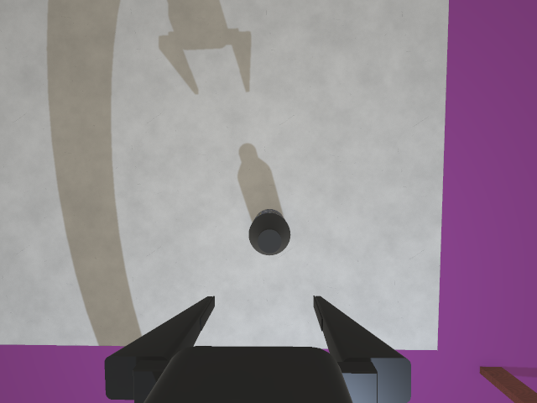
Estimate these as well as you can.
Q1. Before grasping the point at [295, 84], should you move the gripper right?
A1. Yes.

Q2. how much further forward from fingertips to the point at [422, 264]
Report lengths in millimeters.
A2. Around 294mm to go.

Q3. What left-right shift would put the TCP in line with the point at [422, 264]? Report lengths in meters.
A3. 0.295m to the right or so.

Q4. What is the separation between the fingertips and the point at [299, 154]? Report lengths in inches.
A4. 13.1in.

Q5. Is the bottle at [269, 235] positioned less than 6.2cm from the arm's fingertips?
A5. No.

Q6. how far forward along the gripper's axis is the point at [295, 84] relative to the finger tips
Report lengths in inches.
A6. Approximately 11.4in.

